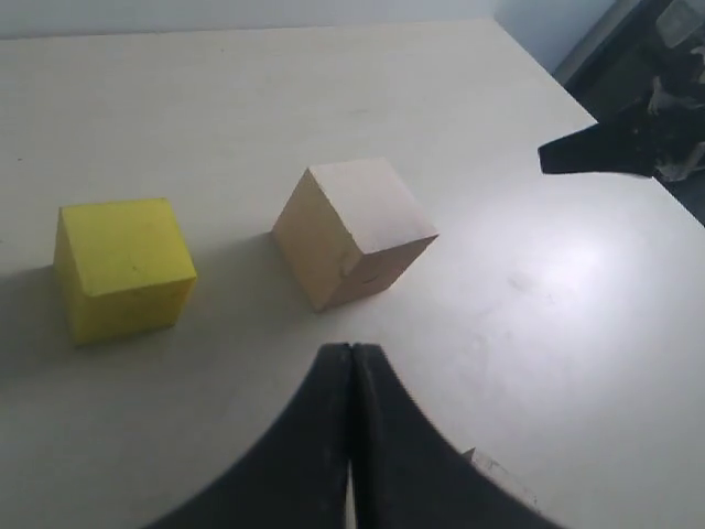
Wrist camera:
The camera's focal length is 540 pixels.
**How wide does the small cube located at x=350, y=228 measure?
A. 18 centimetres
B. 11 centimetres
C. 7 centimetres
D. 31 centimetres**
B

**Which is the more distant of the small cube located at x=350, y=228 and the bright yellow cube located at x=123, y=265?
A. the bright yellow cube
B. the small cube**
B

